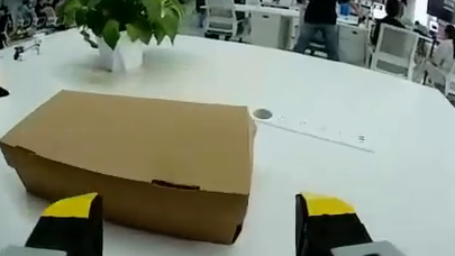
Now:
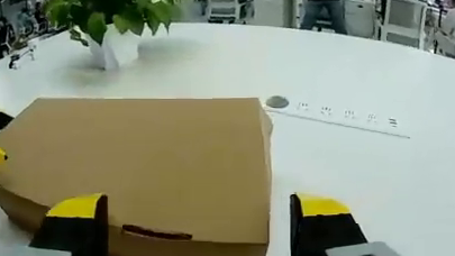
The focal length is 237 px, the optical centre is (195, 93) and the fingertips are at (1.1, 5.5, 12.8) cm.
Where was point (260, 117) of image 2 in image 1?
[247, 120]
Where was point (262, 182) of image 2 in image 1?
[246, 171]
